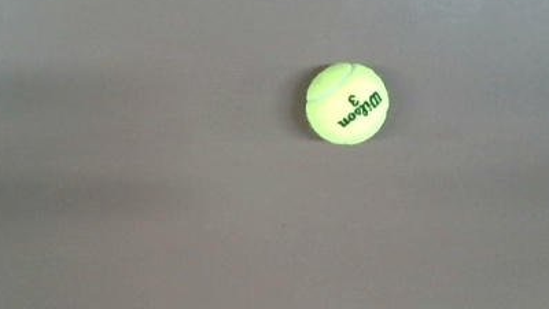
Q: Let's figure out how wide the fuzzy yellow-green tennis ball seen at [346, 99] is.
A: 0.066 metres.
Q: Depth reading at the fuzzy yellow-green tennis ball seen at [346, 99]?
A: 0.422 metres.
